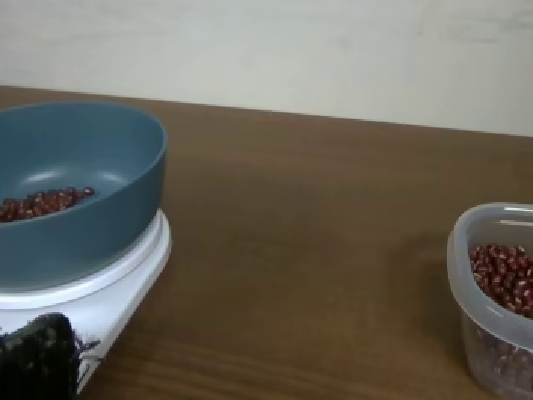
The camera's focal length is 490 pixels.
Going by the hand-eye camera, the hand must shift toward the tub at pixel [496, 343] down.
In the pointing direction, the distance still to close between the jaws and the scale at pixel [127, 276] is 7.8 inches.
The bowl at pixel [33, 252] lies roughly 9.1 inches from the fingertips.
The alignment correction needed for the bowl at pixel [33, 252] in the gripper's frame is 6.1 inches to the left and 3.3 inches down.
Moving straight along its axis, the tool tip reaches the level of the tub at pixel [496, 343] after 4.8 inches.
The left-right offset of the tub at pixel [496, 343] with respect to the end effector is 3.7 inches to the right.
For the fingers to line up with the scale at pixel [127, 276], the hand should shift 5.1 inches to the left.
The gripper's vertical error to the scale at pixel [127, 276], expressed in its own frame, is 5.4 inches down.
